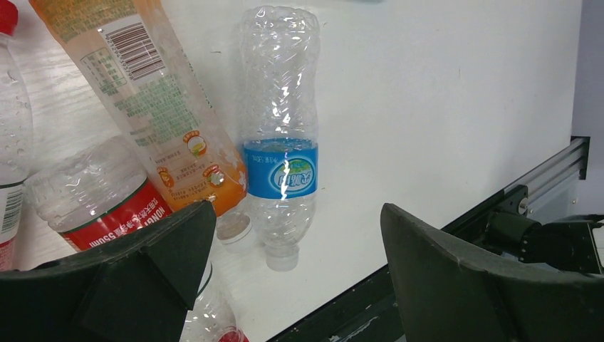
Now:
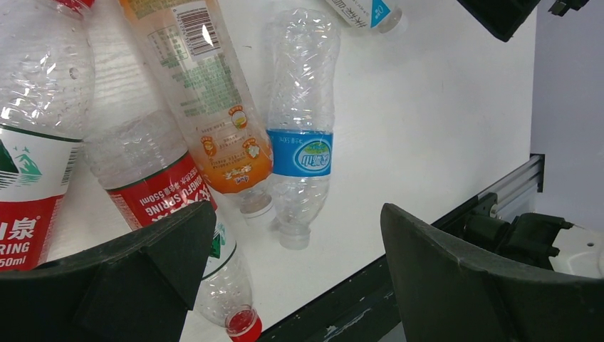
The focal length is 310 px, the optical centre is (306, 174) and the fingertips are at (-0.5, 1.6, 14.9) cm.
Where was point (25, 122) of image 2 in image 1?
out of view
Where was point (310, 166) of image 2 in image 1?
[288, 187]
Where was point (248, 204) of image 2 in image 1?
[224, 230]
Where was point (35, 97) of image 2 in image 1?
out of view
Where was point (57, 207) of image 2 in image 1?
[3, 256]
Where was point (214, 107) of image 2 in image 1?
[165, 135]
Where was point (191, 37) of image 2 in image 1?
[127, 59]
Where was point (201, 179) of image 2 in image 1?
[164, 210]
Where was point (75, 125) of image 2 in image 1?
[7, 169]
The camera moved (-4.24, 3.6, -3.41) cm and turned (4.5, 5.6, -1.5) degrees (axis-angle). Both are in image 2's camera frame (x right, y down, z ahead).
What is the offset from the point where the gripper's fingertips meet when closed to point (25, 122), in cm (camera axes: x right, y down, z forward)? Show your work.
In image 1: out of view, so can't triangulate
Depth by eye ≈ 16.8 cm
Right of the camera ≈ -15.4 cm
Down from the camera ≈ -2.8 cm
Offset = (right, down, depth) - fingertips = (-15.4, -2.8, 16.8) - (-0.5, 1.6, 14.9) = (-14.9, -4.4, 1.9) cm
Would closing now pinch that exact spot? no
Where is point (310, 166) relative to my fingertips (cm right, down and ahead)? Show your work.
In image 1: (288, 187)
Lens distortion: small
Without the rotation = (288, 187) rotated by (-4.5, -5.6, 1.5) degrees = (256, 211)
Shift in x = 256 - 310 = -54 px
Pixels from centre = 256 - 306 = -50 px
Depth = (focal length × move right - pixels from centre × move ahead) / shift = (310 × (-4.24) - (-50) × (-3.41)) / (-54) = (-1314.4 - 170.5) / (-54) = -1484.9 / (-54) = 27.5 cm
Right of the camera = (x - centre x) × depth / focal length = (310 - 306) × 27.5 / 310 = 0.4 cm
Down from the camera = (y - centre y) × depth / focal length = (166 - 174) × 27.5 / 310 = -0.7 cm
Offset = (right, down, depth) - fingertips = (0.4, -0.7, 27.5) - (-0.5, 1.6, 14.9) = (0.9, -2.3, 12.6) cm
Would closing now pinch that exact spot? no
